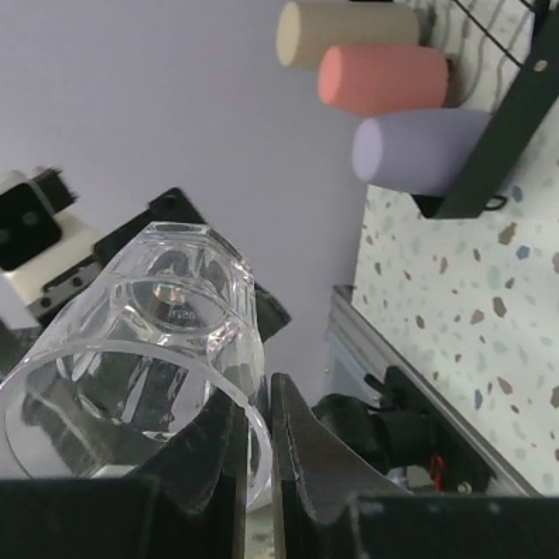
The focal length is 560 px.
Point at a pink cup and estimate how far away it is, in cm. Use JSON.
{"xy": [369, 79], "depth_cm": 50.5}
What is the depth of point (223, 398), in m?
0.117
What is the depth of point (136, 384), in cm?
14.3
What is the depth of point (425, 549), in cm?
3.1
